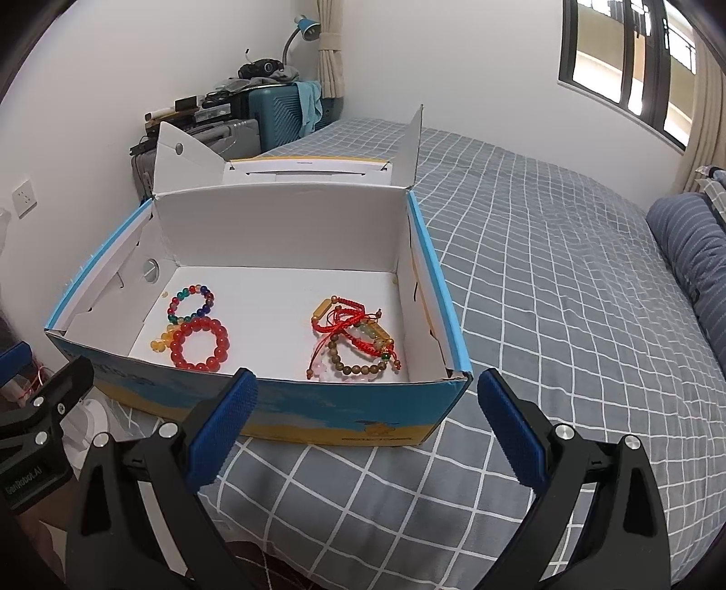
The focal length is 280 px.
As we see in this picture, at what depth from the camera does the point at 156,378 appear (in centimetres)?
13.1

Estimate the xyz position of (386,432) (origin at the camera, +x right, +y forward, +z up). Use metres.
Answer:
(0.011, 0.181, -0.097)

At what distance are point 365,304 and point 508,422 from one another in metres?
0.254

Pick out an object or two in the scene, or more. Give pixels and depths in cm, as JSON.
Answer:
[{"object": "bed", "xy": [567, 272], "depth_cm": 43.0}]

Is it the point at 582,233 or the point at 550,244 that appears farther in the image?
the point at 582,233

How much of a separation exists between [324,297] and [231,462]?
0.209 meters

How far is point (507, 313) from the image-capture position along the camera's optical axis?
32.8 cm

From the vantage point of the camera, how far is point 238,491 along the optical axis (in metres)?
0.167

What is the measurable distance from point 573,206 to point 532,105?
1.639ft

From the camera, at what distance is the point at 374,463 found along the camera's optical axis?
7.69 inches

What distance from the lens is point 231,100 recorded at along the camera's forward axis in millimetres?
769

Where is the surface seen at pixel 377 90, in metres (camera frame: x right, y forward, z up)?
(0.032, 1.054, 0.957)

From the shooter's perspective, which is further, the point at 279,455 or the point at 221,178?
the point at 221,178

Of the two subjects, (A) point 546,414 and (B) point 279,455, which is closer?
(B) point 279,455

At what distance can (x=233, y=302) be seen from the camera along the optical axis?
0.310 metres

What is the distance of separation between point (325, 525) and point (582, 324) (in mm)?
402

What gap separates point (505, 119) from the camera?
2.978ft

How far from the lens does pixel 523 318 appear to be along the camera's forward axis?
1.059 feet
